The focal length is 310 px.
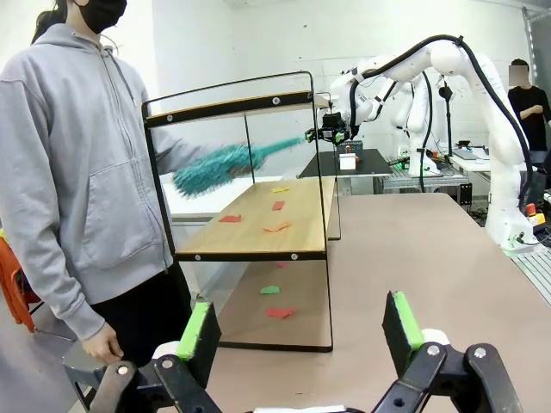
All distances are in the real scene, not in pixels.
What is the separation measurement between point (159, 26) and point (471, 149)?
270.8 centimetres

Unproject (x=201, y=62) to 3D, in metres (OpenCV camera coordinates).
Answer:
(-0.624, -1.255, 2.381)

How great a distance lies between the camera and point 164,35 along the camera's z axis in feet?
6.00

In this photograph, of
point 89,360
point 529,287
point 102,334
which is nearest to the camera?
point 529,287

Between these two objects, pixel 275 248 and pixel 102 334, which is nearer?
pixel 275 248

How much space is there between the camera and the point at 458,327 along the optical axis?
0.40 metres

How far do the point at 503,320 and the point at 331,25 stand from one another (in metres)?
3.29

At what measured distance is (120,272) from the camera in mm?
588

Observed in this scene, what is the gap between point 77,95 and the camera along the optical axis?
0.47m

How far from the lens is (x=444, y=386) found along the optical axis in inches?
3.32

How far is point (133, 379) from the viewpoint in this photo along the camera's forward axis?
0.08m

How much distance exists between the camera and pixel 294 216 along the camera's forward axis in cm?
48.8

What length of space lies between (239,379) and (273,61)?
327.6cm

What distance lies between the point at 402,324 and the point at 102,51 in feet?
2.38

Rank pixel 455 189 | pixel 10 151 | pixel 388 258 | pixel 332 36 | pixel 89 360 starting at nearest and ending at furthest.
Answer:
pixel 10 151
pixel 388 258
pixel 89 360
pixel 455 189
pixel 332 36

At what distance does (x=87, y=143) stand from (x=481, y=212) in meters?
3.52

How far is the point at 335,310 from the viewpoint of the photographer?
0.50 m

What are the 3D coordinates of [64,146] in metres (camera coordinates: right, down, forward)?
(-0.378, -0.115, 0.460)

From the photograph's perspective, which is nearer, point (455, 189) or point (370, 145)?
point (455, 189)

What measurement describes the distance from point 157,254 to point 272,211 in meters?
0.32

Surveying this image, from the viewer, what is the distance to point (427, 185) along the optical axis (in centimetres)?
184.8

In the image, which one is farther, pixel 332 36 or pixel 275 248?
pixel 332 36

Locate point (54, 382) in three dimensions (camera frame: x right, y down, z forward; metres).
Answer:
(-1.118, 0.865, 1.118)
